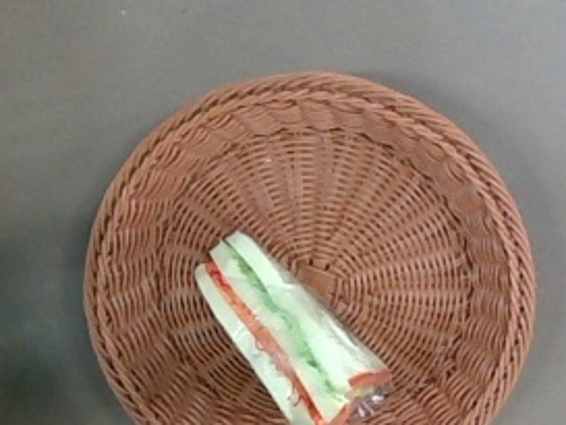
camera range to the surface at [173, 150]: 0.519m
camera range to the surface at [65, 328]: 0.601m
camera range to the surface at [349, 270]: 0.554m
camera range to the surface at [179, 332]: 0.582m
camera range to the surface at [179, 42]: 0.552m
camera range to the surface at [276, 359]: 0.490m
